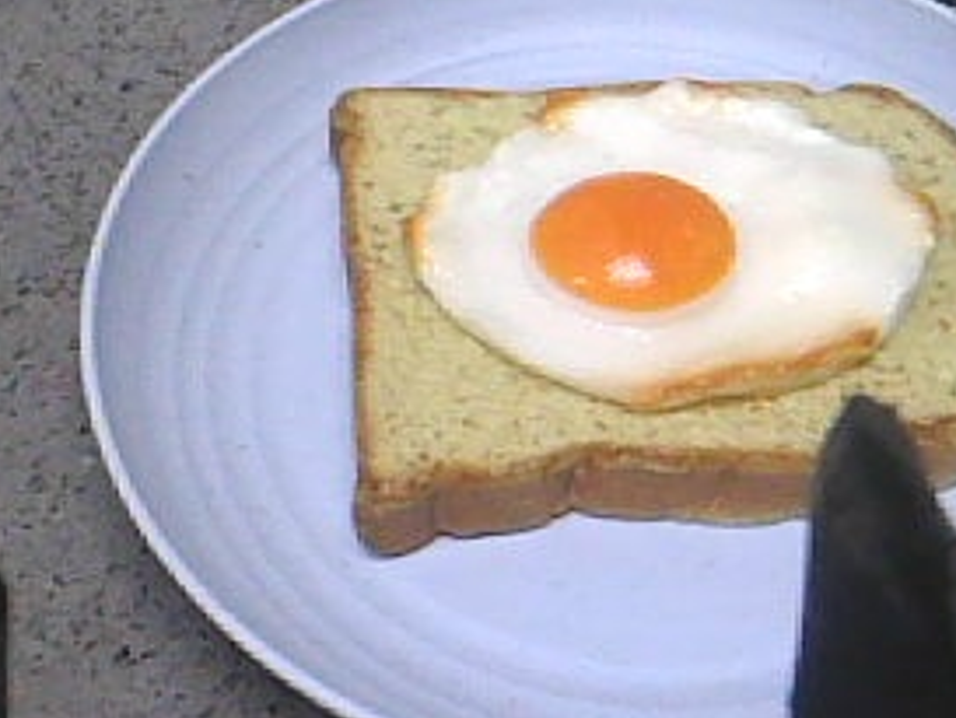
the bread at (470,443) distance from the plate at (593,663) - 4.6 centimetres.
required jaw opening for the fried egg - 10.5 centimetres.
